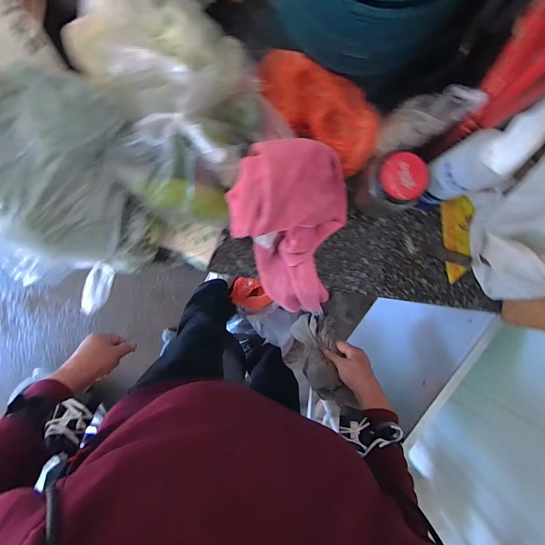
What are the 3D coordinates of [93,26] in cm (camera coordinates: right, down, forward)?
(-21.5, -29.6, 37.9)

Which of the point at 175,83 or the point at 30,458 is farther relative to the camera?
the point at 30,458

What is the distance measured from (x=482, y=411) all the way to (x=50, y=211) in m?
0.884

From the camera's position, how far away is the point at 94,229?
40.8cm

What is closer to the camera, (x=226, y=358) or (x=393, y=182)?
(x=393, y=182)

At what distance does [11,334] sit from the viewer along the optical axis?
1272 millimetres

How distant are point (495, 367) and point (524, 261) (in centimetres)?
36.7

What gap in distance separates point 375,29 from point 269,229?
251mm

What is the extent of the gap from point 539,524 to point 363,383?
1.370 feet

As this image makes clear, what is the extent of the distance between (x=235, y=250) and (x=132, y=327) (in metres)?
0.913

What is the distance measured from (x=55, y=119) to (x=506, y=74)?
1.532 feet

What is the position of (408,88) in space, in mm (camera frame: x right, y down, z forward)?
(201, -272, 464)

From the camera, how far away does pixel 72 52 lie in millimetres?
383

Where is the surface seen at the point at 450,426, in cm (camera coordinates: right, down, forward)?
(45.3, 39.0, 80.0)

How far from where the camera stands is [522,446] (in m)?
0.607

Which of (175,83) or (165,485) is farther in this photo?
(175,83)

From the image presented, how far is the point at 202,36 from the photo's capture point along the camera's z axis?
415mm

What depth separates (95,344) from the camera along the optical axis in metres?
0.488

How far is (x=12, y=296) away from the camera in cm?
125.2

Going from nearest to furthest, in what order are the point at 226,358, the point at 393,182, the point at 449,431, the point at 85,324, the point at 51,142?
the point at 51,142 < the point at 393,182 < the point at 449,431 < the point at 226,358 < the point at 85,324

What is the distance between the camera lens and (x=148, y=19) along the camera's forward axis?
0.384 metres

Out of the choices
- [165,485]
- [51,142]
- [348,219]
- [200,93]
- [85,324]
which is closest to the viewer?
[165,485]

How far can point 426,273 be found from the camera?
547 millimetres
